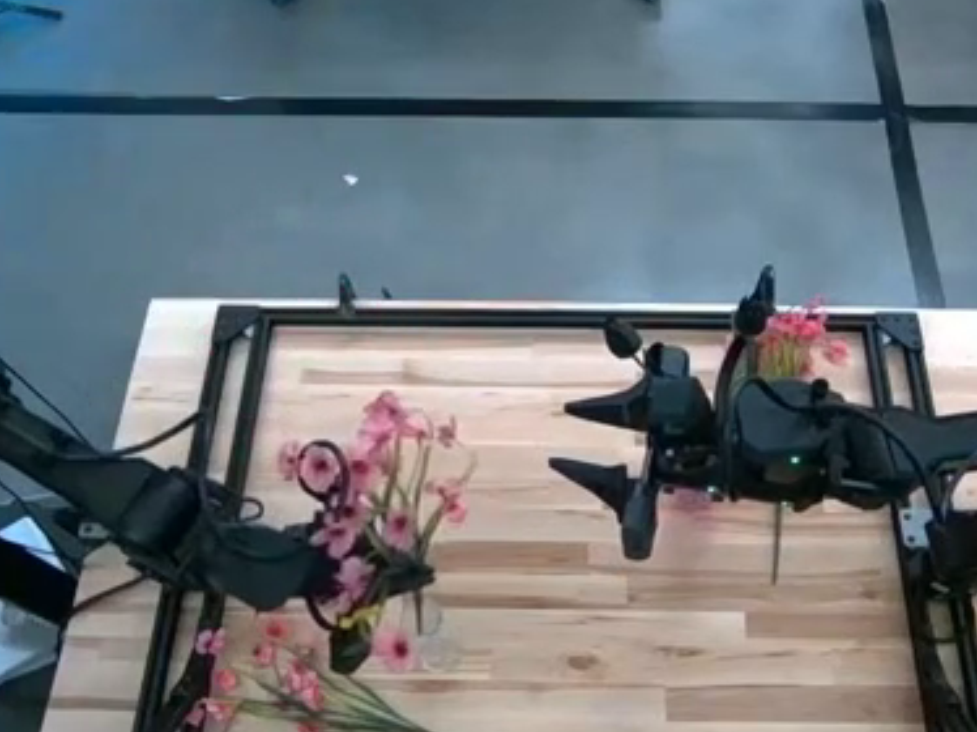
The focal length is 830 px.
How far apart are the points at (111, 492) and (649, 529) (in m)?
0.424
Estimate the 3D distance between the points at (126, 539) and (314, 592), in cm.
15.5
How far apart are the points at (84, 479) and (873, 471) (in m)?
0.618
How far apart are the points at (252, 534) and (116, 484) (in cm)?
13.5
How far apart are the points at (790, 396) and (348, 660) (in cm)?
40.9
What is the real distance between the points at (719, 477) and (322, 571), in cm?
33.5
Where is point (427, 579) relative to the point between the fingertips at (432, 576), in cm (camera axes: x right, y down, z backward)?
-0.3, 0.1, 1.2
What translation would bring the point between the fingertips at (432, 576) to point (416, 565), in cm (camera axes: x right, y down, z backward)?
-1.3, -1.2, 1.3
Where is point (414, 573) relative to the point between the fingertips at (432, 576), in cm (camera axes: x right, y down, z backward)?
-1.4, -0.5, 2.0
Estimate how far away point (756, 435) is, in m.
0.579
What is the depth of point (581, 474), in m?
0.681
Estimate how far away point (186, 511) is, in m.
0.668
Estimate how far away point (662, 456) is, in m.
0.612
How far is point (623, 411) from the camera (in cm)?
71.3
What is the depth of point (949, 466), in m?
0.645
